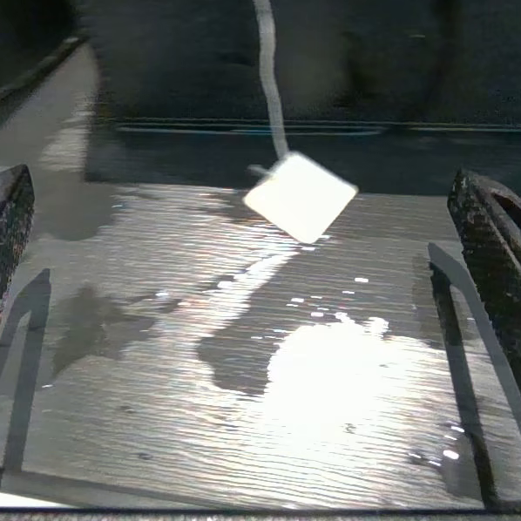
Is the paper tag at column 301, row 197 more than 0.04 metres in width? no
